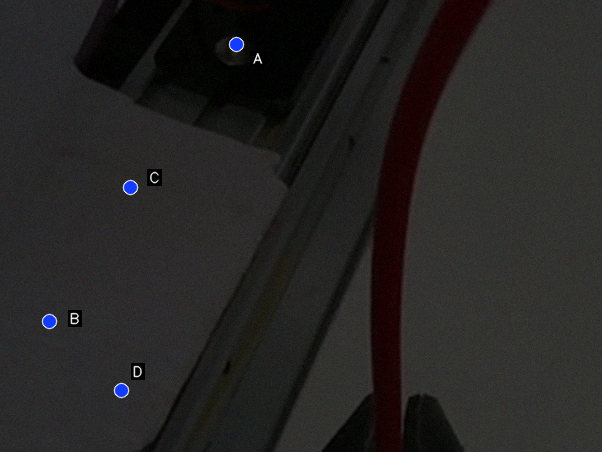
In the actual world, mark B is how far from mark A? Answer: Between mark B and mark A, the distance is 17cm.
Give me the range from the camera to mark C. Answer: Mark C appears at a camera distance of 42cm.
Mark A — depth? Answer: From the lens, mark A is about 47cm away.
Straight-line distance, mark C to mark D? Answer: Measured point to point, mark C and mark D are 10cm apart.
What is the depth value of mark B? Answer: Seen from the camera, mark B lies at a depth of 37cm.
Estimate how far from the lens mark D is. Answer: The z-distance from the camera to mark D is 35cm.
